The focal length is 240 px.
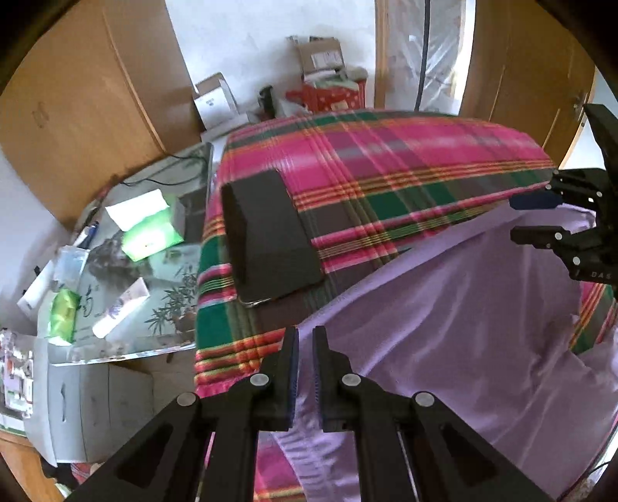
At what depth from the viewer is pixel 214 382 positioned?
7.03 inches

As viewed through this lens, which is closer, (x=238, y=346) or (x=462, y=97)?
(x=238, y=346)

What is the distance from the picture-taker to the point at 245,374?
0.593 ft

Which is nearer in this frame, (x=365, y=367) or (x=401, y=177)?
(x=365, y=367)

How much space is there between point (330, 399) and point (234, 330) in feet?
0.481

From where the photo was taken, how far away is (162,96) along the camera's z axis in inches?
23.96

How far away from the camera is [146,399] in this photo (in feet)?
2.494

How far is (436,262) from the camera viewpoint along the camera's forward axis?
19.1cm

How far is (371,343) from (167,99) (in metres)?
1.076

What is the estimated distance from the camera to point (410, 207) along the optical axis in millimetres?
245

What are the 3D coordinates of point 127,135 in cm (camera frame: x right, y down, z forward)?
(-63.3, -48.0, 55.4)

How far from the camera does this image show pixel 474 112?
3.707ft

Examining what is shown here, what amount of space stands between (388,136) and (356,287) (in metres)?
0.281

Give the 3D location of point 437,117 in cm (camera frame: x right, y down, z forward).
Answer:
(26.9, -31.4, 35.4)

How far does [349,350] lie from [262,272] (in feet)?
0.338

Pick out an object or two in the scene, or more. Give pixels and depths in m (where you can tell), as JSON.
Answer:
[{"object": "plaid bed cover", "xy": [386, 161], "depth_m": 0.286}, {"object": "purple garment", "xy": [463, 309], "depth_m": 0.175}, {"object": "cluttered glass-topped table", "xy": [128, 270]}]

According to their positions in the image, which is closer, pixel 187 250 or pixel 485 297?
pixel 485 297

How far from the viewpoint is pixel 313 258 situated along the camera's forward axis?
0.705ft
